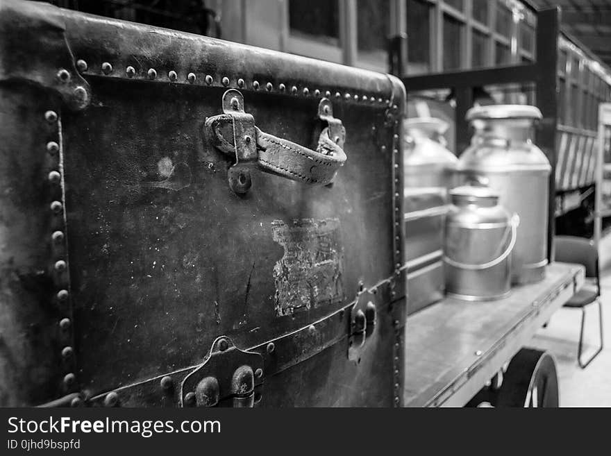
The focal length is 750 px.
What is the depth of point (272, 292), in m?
1.205
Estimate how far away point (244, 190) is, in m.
1.156
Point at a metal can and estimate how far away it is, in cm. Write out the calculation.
Pixel: (513, 178)
Edges: (494, 105), (539, 280)
Span in the image = sqrt((539 - 494)**2 + (280 - 105)**2) = 181 px
Real span ~ 59.2 cm
Distance from the camera = focal length * real span / span in the image = 750 * 59.2 / 181 = 245.3 cm
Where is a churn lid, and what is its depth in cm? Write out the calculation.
Pixel: (504, 112)
Edges: (466, 112), (540, 112)
Span in the image = 540 - 466 = 74 px
Real span ~ 23.8 cm
Distance from the camera = focal length * real span / span in the image = 750 * 23.8 / 74 = 241.2 cm
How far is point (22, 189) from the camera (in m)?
0.961
